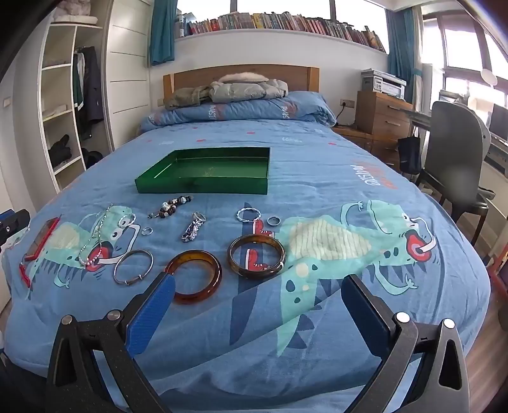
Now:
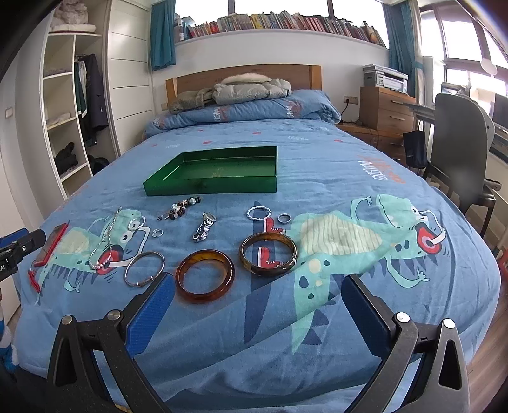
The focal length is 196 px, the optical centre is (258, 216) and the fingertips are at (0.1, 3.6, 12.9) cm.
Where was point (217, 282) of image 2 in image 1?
[204, 283]
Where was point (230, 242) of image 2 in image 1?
[218, 243]
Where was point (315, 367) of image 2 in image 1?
[300, 370]
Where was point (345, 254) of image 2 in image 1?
[333, 260]
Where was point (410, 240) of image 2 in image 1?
[399, 246]
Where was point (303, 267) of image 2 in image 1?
[290, 270]
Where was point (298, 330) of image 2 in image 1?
[283, 334]
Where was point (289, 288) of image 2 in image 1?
[276, 291]
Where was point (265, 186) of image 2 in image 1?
[256, 188]
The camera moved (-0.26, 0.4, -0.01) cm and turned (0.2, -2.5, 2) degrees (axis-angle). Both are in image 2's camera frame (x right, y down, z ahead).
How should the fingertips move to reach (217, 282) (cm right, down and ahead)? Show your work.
Match in image 1: (204, 283)
Lens distortion: small
Without the rotation = (204, 283) rotated by (-0.2, 2.5, -2) degrees = (215, 285)
Parallax in y = 285 − 282 = 3 px, too small to triangulate
Estimated depth ≈ 22.1 cm
Right of the camera ≈ -4.9 cm
Down from the camera ≈ 7.9 cm
From the fingertips = (right, down, depth) − fingertips = (-4.9, 7.9, 22.1) − (0.1, 3.6, 12.9) = (-5.0, 4.3, 9.2) cm
Between the fingers? no
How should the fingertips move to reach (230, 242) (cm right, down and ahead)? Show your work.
Match in image 1: (218, 243)
Lens distortion: small
Without the rotation = (218, 243) rotated by (-0.2, 2.5, -2) degrees = (228, 245)
Parallax in y = 245 − 242 = 3 px, too small to triangulate
Estimated depth ≈ 27.4 cm
Right of the camera ≈ -4.1 cm
Down from the camera ≈ 3.6 cm
From the fingertips = (right, down, depth) − fingertips = (-4.1, 3.6, 27.4) − (0.1, 3.6, 12.9) = (-4.2, 0.0, 14.5) cm
Between the fingers? no
